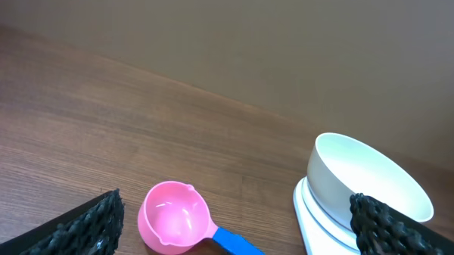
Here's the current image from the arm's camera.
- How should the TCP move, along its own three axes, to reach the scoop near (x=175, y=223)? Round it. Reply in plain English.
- My fingers reach the scoop near (x=175, y=223) once I move 7 centimetres to the left, 15 centimetres down and 12 centimetres forward.
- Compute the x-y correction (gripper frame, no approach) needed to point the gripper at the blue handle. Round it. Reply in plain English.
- The gripper is lined up with the blue handle once it moves 1 centimetre to the left and 16 centimetres down.
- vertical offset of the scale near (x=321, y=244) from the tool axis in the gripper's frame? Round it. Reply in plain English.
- The gripper's vertical error to the scale near (x=321, y=244), expressed in its own frame, is 20 centimetres down.
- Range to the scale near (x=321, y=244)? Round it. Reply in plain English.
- The scale is at a depth of 30 centimetres.
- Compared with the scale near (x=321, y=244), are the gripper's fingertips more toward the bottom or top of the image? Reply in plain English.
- The gripper's fingertips are nearer the top of the image than the scale near (x=321, y=244).
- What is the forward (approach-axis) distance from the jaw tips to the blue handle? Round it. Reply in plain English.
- Along the tool axis, the blue handle sits beyond the tool tip by 11 centimetres.
